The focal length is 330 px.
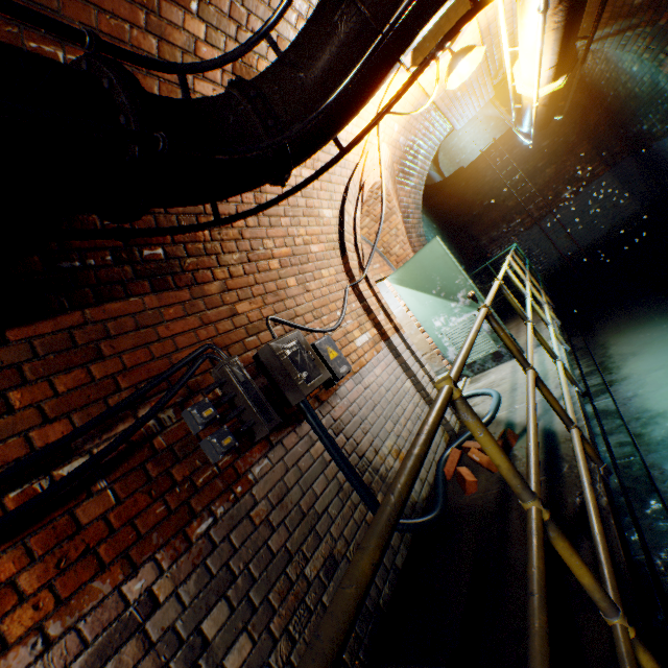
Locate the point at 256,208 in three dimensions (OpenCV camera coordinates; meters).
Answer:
(-0.48, -0.77, 2.06)

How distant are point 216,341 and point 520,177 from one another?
36.0 feet

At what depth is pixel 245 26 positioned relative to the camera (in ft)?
7.32

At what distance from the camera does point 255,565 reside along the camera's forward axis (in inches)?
69.9

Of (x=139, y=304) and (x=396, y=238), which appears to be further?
(x=396, y=238)

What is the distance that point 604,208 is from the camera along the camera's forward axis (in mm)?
9188

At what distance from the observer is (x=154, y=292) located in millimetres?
2002

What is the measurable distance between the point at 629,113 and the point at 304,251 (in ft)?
28.6

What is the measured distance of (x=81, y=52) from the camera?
5.23ft

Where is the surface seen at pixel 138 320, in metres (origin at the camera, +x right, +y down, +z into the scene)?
(-1.11, -0.07, 1.89)

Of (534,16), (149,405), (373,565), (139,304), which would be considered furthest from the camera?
(534,16)

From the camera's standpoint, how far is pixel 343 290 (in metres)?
3.85

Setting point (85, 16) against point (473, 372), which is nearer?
point (85, 16)

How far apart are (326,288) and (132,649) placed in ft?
9.59

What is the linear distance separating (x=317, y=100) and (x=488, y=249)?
415 inches

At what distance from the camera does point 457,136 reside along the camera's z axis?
22.0 m

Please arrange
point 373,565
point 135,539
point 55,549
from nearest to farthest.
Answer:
point 373,565
point 55,549
point 135,539

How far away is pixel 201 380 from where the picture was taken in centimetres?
206

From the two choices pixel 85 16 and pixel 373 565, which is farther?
pixel 85 16

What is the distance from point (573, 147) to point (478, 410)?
30.3 feet

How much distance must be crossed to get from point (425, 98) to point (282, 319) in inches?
170

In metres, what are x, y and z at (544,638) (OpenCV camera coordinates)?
(0.49, 0.71, 0.78)

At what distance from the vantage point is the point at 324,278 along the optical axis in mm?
3598
